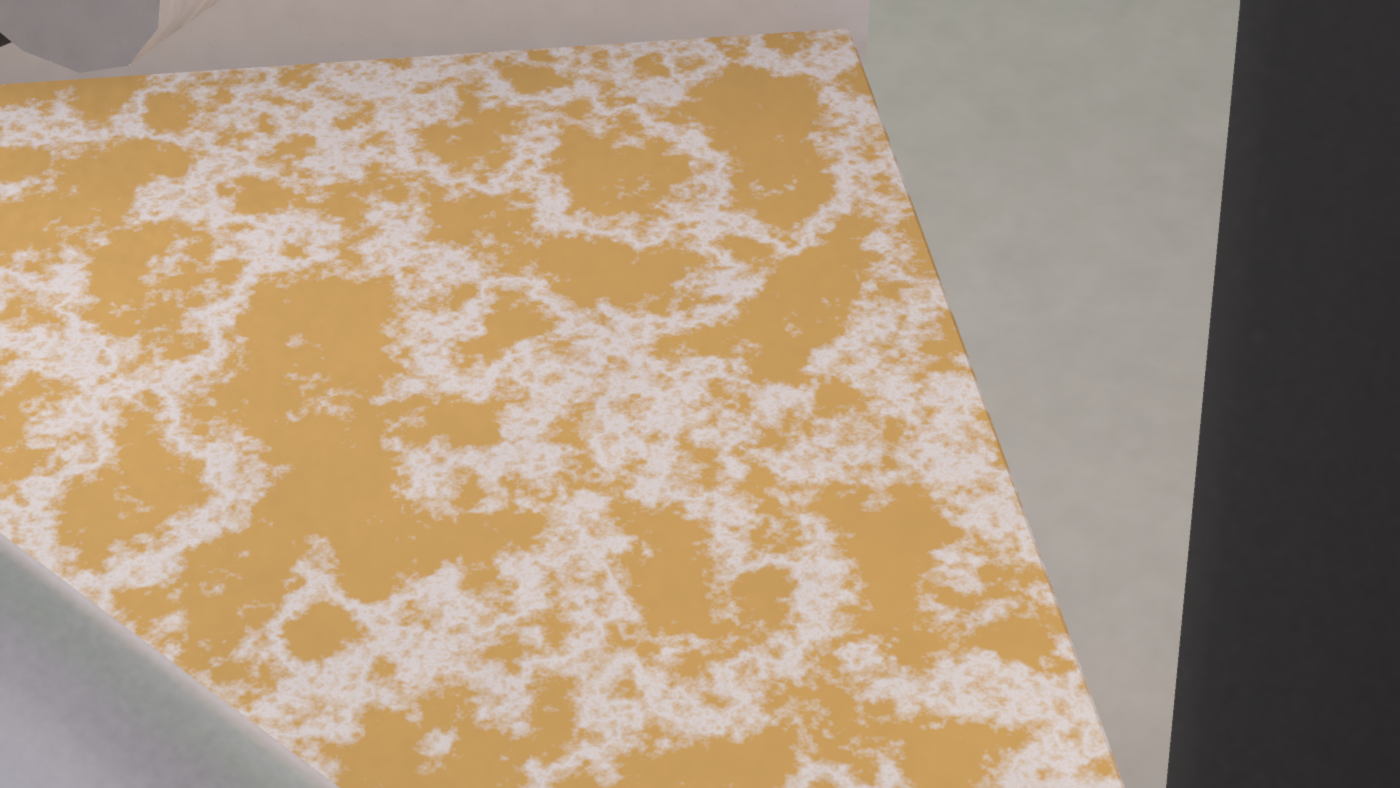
- Range to point [1382, 146]? Give it in cm. Format: JSON
- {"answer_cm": 31.0}
- How far away from the viewer does point [189, 697] sit? Give it in cm. Format: JSON
- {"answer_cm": 25.9}
- Is point [1335, 142] or is point [227, 738] the farther one from the camera? Format: JSON
- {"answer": "point [1335, 142]"}
- Which is farther away in this picture, point [1117, 438] or point [394, 38]? Format: JSON
- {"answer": "point [1117, 438]"}
- Determine whether point [112, 72] is positioned at a distance of less than 60 cm from the camera. Format: JSON
- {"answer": false}
